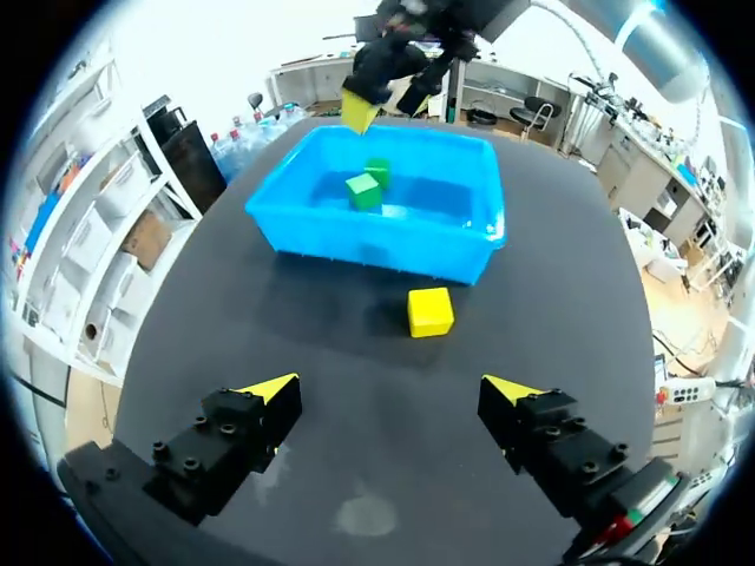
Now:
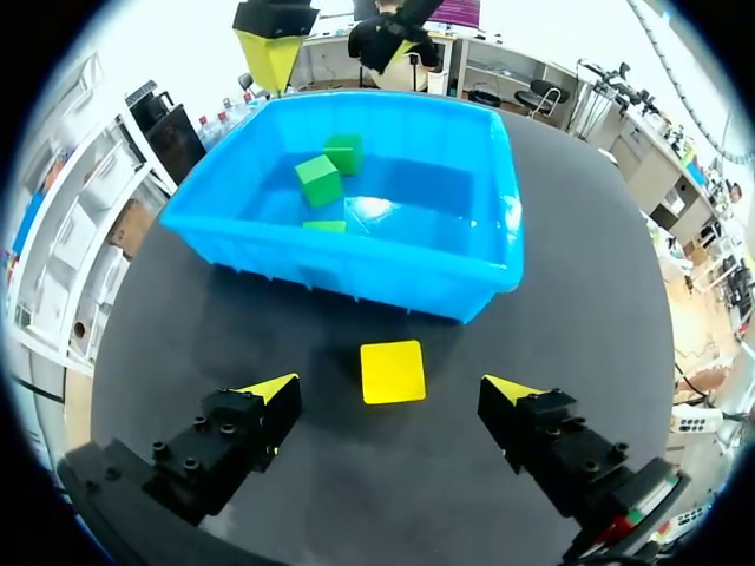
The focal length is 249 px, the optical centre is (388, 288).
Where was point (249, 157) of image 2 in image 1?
[305, 172]
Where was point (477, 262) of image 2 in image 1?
[477, 234]
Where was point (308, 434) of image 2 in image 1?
[362, 368]
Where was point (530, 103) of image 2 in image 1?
[524, 119]
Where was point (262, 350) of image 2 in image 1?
[327, 310]
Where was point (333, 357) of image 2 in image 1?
[383, 314]
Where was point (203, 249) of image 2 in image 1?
[272, 236]
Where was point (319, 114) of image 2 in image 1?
[357, 142]
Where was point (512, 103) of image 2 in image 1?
[508, 119]
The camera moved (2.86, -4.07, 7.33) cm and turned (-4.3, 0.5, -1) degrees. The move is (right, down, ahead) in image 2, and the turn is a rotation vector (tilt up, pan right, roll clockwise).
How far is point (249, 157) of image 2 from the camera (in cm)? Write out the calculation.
Match in image 1: (305, 172)
Lens distortion: too large to triangulate
Depth ≈ 18.1 cm
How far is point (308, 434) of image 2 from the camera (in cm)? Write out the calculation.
Match in image 1: (362, 368)
Lens distortion: too large to triangulate
Depth ≈ 12.9 cm
